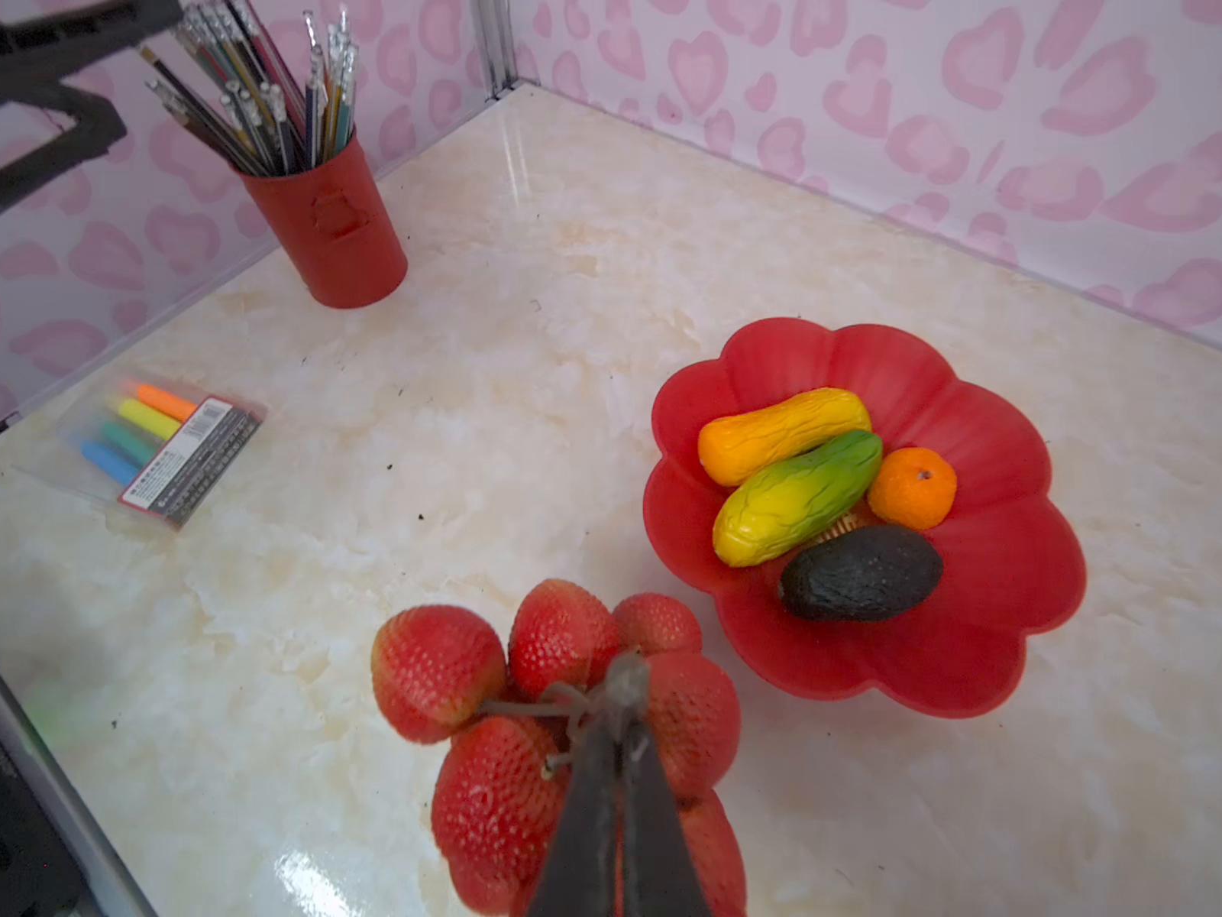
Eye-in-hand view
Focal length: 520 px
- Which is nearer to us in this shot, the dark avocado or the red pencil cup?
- The dark avocado.
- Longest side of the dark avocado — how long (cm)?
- 8.9cm.
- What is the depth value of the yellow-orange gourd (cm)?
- 33.4cm.
